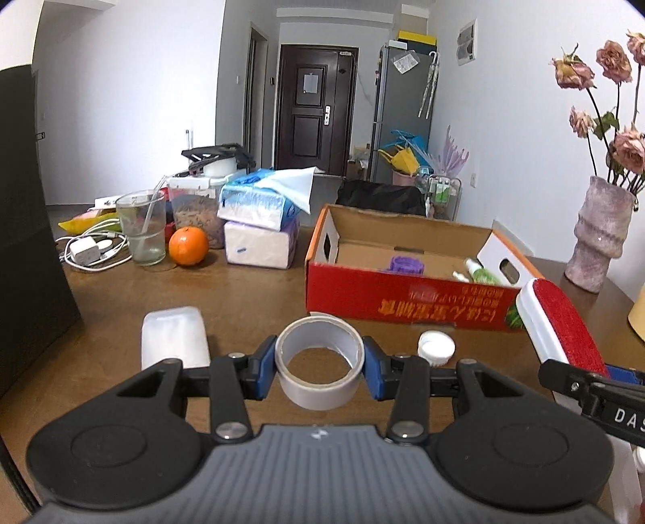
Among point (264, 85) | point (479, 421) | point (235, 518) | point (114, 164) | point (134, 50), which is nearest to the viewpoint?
point (235, 518)

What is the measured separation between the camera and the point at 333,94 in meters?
4.050

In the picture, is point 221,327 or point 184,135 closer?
point 221,327

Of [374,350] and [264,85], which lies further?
[264,85]

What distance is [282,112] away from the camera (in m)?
4.213

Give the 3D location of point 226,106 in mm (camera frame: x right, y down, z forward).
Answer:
(-918, -1566, 2511)

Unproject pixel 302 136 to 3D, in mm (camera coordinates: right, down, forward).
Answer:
(-287, -2061, 4385)

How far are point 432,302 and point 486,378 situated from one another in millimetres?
260

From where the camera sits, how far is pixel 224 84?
2335 mm

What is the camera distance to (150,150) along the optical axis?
2.423m

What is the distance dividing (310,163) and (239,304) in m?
4.549

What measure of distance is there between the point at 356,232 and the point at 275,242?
0.563ft

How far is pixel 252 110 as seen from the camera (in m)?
3.505

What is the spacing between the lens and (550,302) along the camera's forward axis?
0.177 metres

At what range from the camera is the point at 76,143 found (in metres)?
2.351

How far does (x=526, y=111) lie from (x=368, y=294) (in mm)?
1410

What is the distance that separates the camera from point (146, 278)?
0.398 meters
